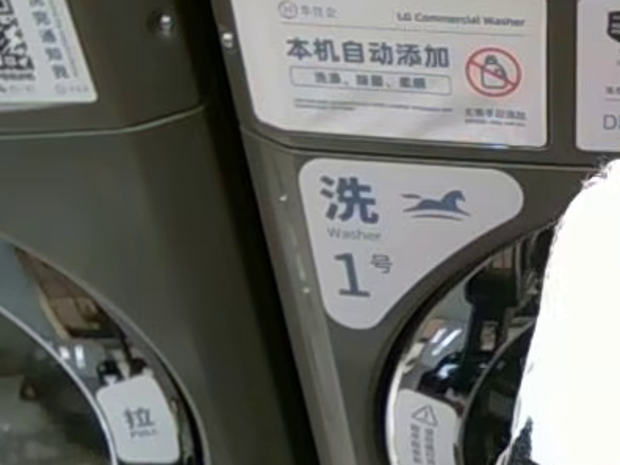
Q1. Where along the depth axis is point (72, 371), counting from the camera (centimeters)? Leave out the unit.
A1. 88.5

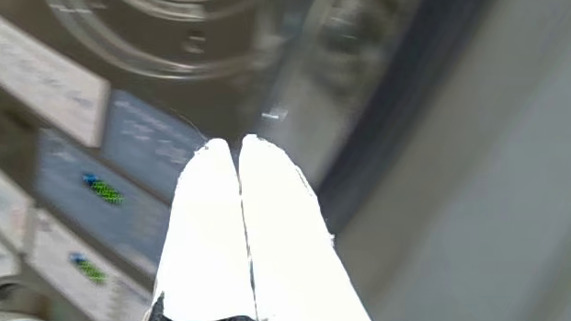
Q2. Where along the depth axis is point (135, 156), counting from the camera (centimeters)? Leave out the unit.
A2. 70.8

